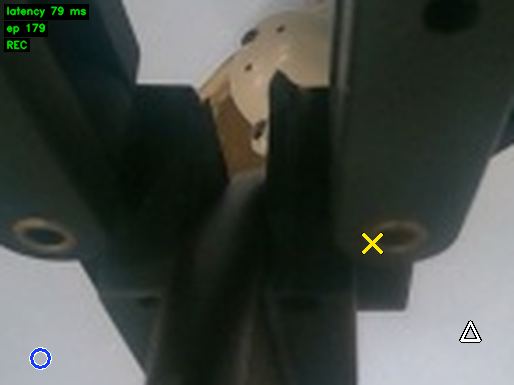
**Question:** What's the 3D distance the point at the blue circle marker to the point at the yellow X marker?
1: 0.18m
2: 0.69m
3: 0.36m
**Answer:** 3

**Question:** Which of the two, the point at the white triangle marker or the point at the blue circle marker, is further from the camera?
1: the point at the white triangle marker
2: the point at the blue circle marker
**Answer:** 2

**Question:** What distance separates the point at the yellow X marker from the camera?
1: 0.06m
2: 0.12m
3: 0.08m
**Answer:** 3

